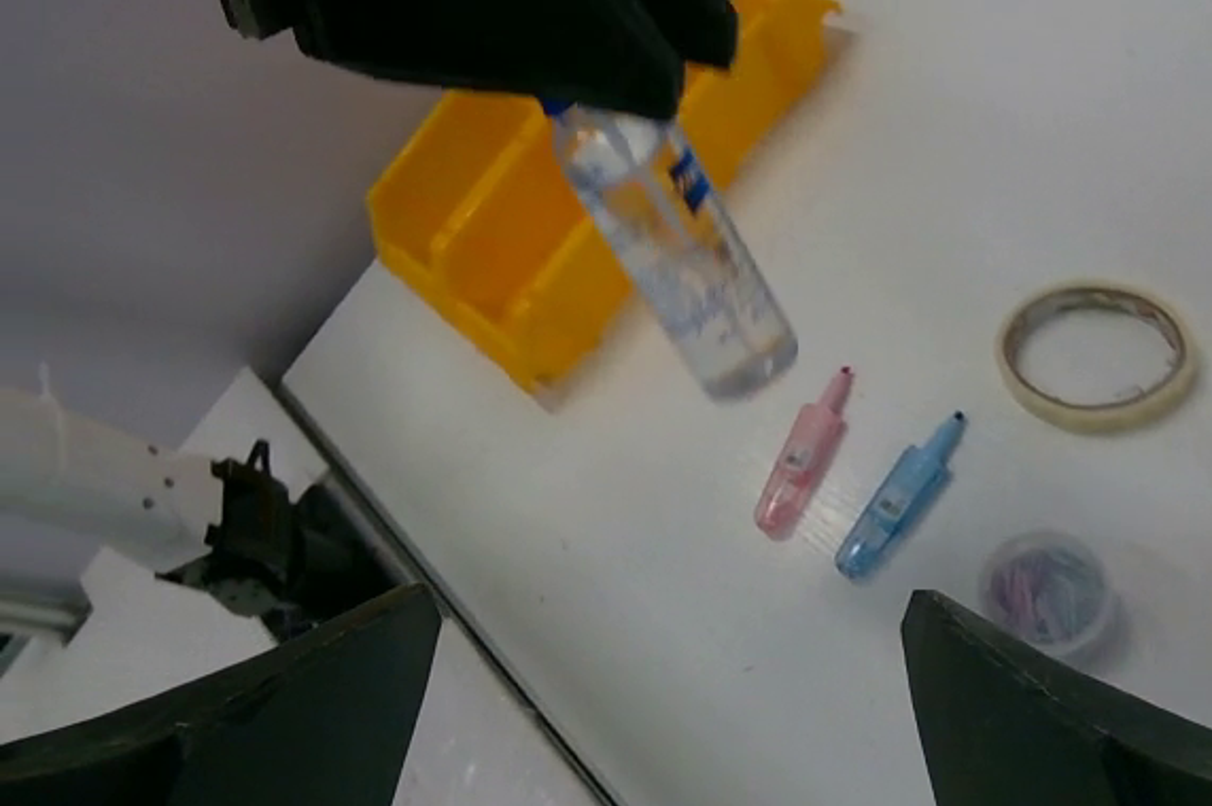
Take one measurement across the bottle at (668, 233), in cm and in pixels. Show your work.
True size ≈ 3.1 cm
Opposite edges: (621, 262), (721, 201)
Size in the image = √((721 - 621)² + (262 - 201)²) = 117 px
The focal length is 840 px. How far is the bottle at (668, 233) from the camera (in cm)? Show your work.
Distance from the camera = focal length · true size / size in the image = 840 · 3.1 / 117 = 22.3 cm
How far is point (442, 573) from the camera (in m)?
0.62
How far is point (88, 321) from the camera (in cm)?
69.6
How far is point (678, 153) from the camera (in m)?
0.21
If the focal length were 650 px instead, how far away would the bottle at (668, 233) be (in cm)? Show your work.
Distance from the camera = focal length · true size / size in the image = 650 · 3.1 / 117 = 17.2 cm
